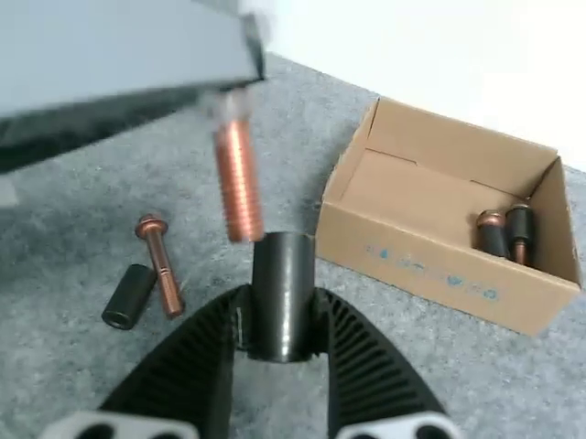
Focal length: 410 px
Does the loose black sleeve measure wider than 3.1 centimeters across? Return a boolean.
False

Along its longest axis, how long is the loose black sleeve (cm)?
Approximately 3.8 centimeters

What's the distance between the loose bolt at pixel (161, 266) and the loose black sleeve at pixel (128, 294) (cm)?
Approximately 2.7 centimeters

